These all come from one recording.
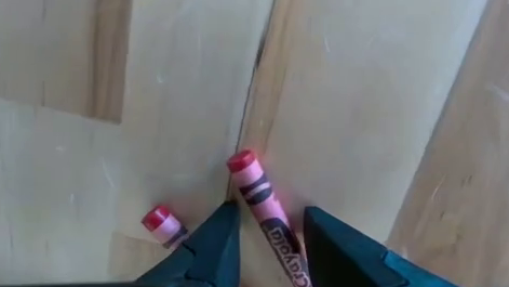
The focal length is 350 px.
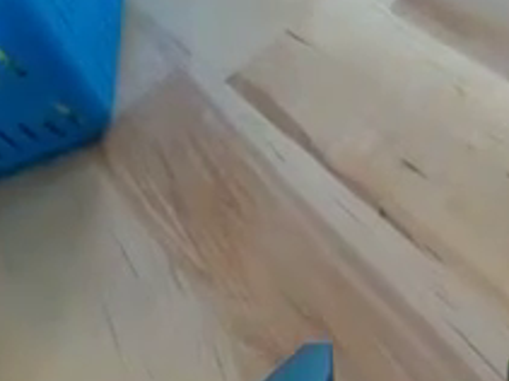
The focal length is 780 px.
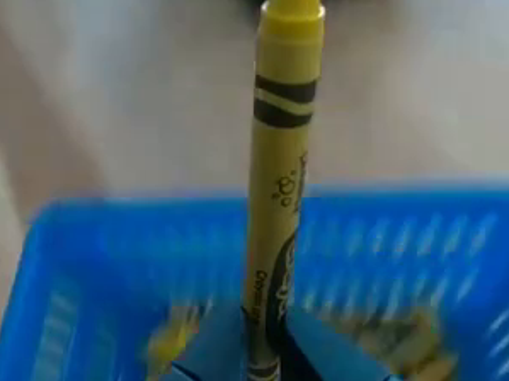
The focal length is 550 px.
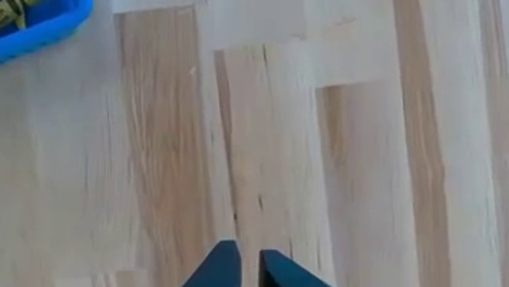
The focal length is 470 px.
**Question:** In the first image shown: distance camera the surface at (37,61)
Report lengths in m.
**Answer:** Approximately 0.088m.

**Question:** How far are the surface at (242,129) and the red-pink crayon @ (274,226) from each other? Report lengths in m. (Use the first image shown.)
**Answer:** ~0.028m

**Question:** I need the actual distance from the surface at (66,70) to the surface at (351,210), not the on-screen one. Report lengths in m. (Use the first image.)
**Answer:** approx 0.082m

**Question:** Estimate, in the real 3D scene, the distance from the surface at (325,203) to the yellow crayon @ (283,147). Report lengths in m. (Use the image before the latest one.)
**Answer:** About 0.083m, straight-line.

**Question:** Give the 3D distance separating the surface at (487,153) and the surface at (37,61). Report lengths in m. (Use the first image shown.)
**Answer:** Somewhere around 0.115m.

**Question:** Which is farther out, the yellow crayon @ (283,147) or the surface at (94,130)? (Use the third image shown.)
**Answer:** The surface at (94,130), I'd say.

